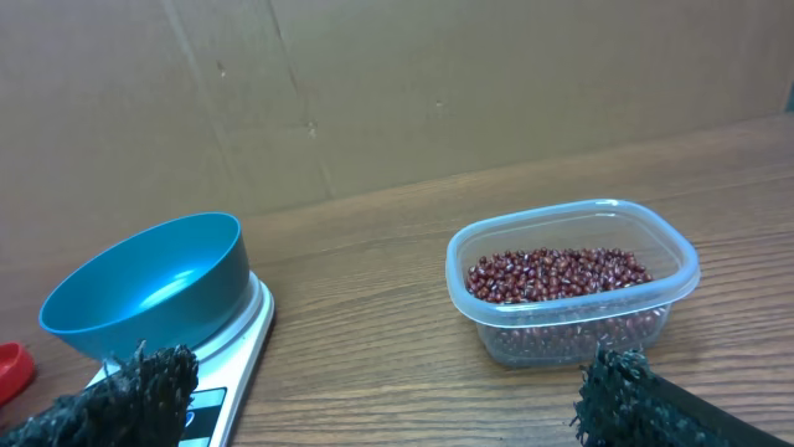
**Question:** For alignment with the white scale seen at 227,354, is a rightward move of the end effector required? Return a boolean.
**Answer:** False

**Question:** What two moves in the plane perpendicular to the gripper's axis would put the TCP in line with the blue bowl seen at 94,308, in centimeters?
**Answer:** Left 28.1 cm; down 15.7 cm

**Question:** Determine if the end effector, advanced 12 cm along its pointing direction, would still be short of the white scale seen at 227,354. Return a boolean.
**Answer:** True

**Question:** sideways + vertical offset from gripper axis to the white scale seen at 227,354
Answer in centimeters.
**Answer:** Left 14.4 cm; down 17.6 cm

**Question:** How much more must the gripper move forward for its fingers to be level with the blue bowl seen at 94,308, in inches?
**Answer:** 9.1 in

